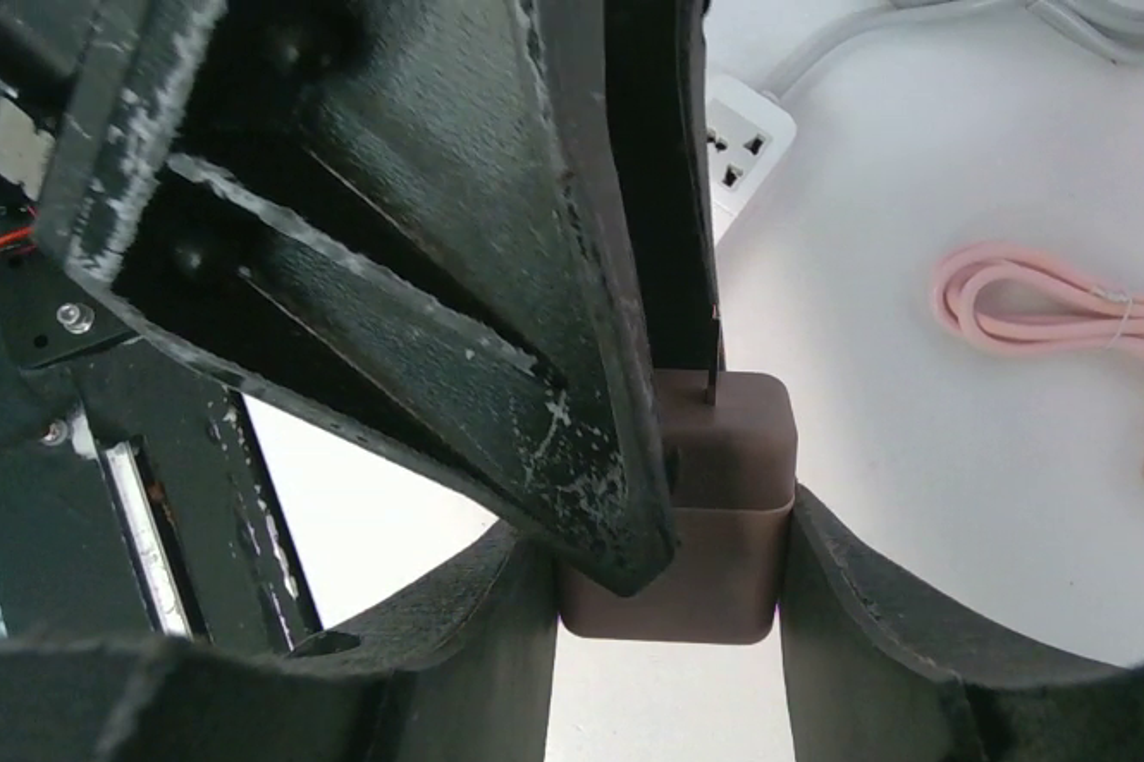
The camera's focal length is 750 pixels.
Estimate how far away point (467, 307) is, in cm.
9.6
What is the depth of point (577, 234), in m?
0.089
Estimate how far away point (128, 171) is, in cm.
8.1
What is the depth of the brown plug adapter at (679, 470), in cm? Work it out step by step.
Actual size ≈ 4.7 cm
Edge pixels: (671, 640), (684, 372)
Apparent size = √((684 − 671)² + (640 − 372)²) = 268 px
Depth = focal length × actual size / apparent size = 750 × 4.7 / 268 = 13.2 cm
